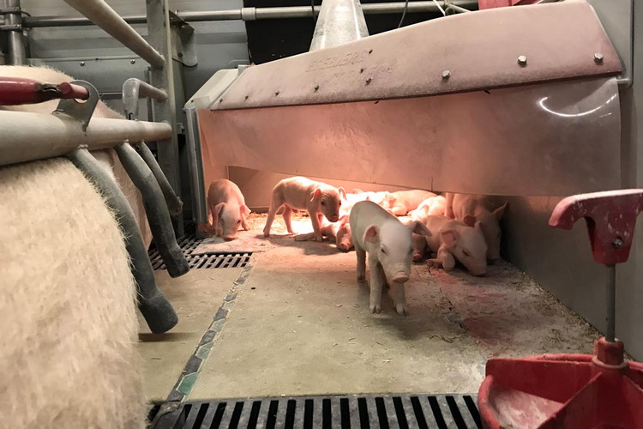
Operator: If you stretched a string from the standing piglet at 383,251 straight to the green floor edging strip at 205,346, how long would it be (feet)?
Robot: 1.2ft
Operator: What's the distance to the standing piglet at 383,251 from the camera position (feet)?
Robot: 4.2ft
